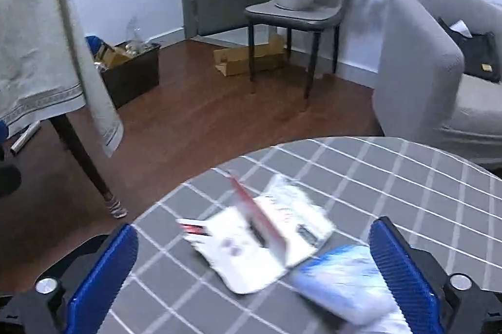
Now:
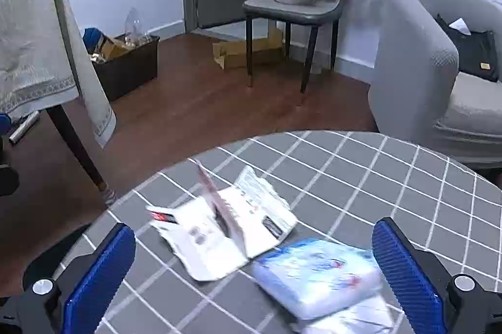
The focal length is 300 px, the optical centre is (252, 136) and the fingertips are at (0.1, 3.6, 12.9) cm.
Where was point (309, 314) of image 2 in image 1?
[363, 319]
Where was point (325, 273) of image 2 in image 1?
[374, 278]
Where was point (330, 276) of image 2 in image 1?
[378, 281]
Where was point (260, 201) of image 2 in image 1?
[292, 209]
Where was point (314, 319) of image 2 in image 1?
[367, 324]
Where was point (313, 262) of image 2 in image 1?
[359, 268]
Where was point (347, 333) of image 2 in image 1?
out of view
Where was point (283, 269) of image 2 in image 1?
[331, 277]
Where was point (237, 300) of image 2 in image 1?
[279, 311]
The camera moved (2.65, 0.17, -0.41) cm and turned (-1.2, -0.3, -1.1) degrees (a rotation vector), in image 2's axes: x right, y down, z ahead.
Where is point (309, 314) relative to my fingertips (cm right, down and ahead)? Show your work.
Same point in image 1: (363, 319)
Lens distortion: too large to triangulate
Estimated depth ≈ 13.0 cm
Right of the camera ≈ 2.9 cm
Down from the camera ≈ 9.0 cm
From the fingertips = (right, down, depth) - fingertips = (2.9, 9.0, 13.0) - (0.1, 3.6, 12.9) = (2.8, 5.4, 0.1) cm
Would the fingertips close on that exact spot? no
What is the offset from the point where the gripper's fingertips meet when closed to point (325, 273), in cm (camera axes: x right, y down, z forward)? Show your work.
Same point in image 1: (374, 278)
Lens distortion: too large to triangulate
Estimated depth ≈ 14.5 cm
Right of the camera ≈ 3.9 cm
Down from the camera ≈ 7.3 cm
From the fingertips = (right, down, depth) - fingertips = (3.9, 7.3, 14.5) - (0.1, 3.6, 12.9) = (3.8, 3.7, 1.6) cm
Would the fingertips close on that exact spot? no
